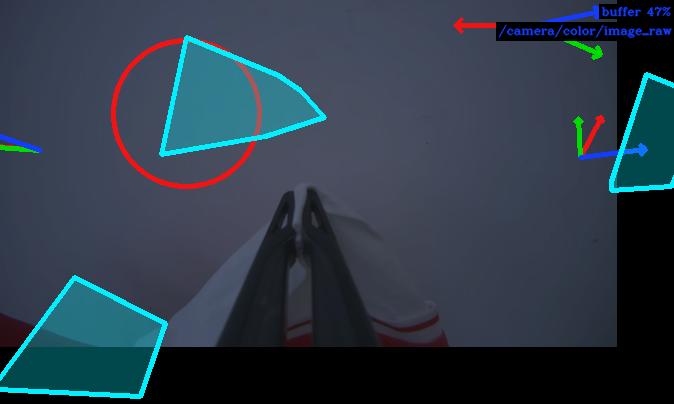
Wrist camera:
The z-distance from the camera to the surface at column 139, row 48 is 312 mm.
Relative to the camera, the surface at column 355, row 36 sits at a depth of 278 mm.
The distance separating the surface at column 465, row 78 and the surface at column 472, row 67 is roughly 16 mm.
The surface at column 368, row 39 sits 278 mm from the camera.
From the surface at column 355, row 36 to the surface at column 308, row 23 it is 59 mm.
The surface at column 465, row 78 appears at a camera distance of 274 mm.
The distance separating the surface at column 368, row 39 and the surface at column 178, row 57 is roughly 247 mm.
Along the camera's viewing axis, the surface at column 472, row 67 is 273 mm out.
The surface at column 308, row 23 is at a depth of 284 mm.
